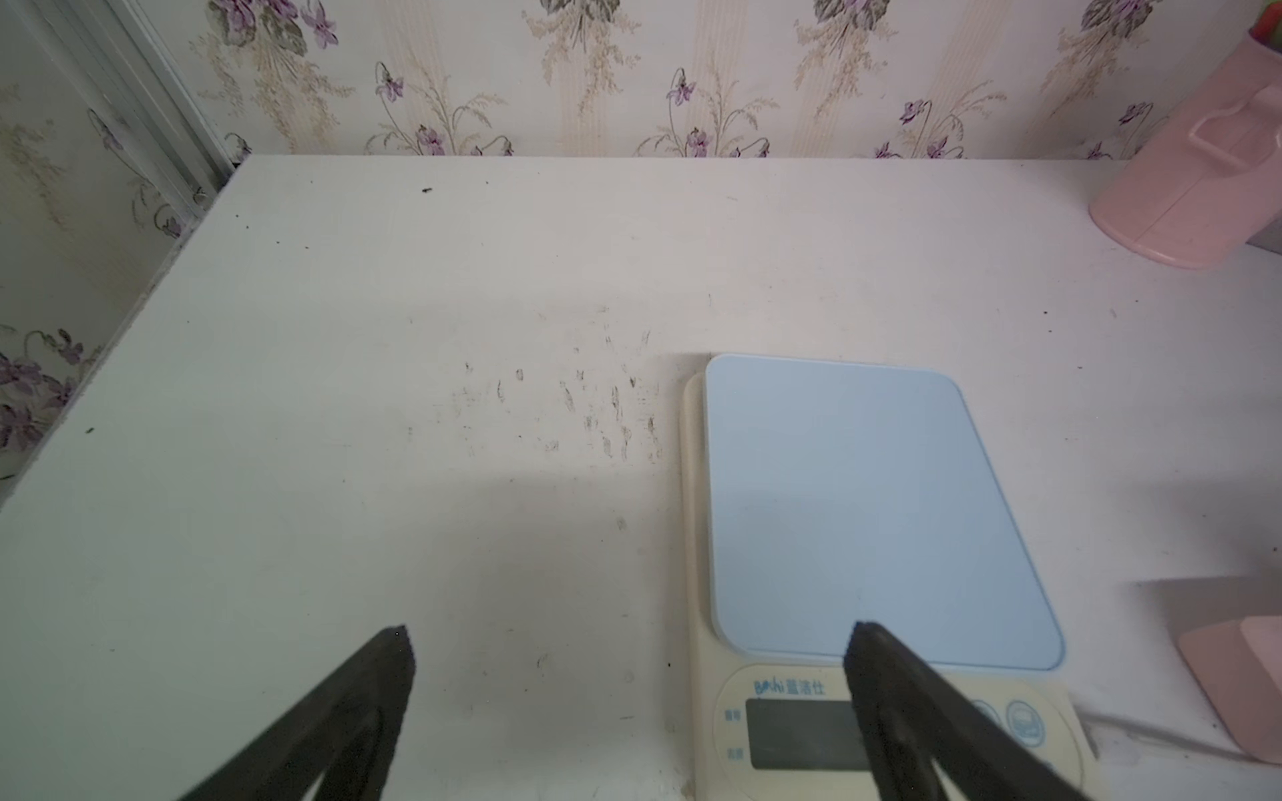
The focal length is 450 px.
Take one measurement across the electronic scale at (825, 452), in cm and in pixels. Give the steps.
Actual size ~ 13.3 cm
Edges: (687, 586), (1035, 573)
Size in pixels = sqrt((1035 - 687)**2 + (586 - 573)**2) = 348 px
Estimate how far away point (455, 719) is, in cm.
16.6
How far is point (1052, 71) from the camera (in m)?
0.40
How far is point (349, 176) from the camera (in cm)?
35.2
